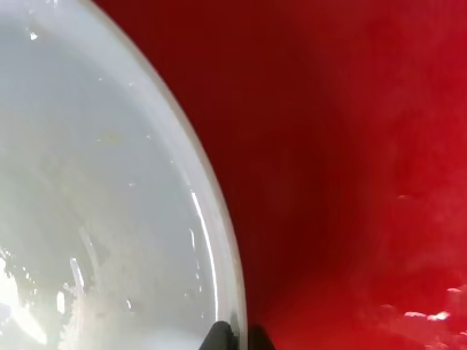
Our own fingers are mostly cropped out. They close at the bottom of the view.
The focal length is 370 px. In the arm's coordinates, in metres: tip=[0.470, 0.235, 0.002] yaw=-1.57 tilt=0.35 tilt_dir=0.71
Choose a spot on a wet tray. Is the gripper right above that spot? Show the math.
Wet tray: pixel (425, 172)
Spot straight below the gripper: (246, 322)
Error right in the picture ≈ 0.043 m
Error up in the picture ≈ 0.044 m
Picture right, in the arm's axes = (cos(yaw), sin(yaw)) = (cos(-1.57), sin(-1.57)) = (0.001, -1.000)
Picture up, in the arm's axes = (-sin(yaw), cos(yaw)) = (1.000, 0.001)
Move = error right × picture right + error up × picture up = 0.043 × (0.001, -1.000) + 0.044 × (1.000, 0.001) = (0.044, -0.043) m
Goal = tip + move = (0.470, 0.235) + (0.044, -0.043) = (0.514, 0.192) m
Distance to move = √(0.044² + (-0.043)²) = 0.062 m
Lined up (within 0.02 m)? 0.062 ≥ 0.02, so no
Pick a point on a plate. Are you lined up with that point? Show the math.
Plate: pixel (24, 218)
Spot straight below the gripper: (246, 322)
Error right in the picture ≈ -0.071 m
Error up in the picture ≈ 0.027 m
Picture right, in the arm's axes = (cos(yaw), sin(yaw)) = (cos(-1.57), sin(-1.57)) = (0.001, -1.000)
Picture up, in the arm's axes = (-sin(yaw), cos(yaw)) = (1.000, 0.001)
Move = error right × picture right + error up × picture up = -0.071 × (0.001, -1.000) + 0.027 × (1.000, 0.001) = (0.027, 0.071) m
Goal = tip + move = (0.470, 0.235) + (0.027, 0.071) = (0.497, 0.306) m
Distance to move = √(0.027² + 0.071²) = 0.076 m
Lined up (within 0.02 m)? 0.076 ≥ 0.02, so no
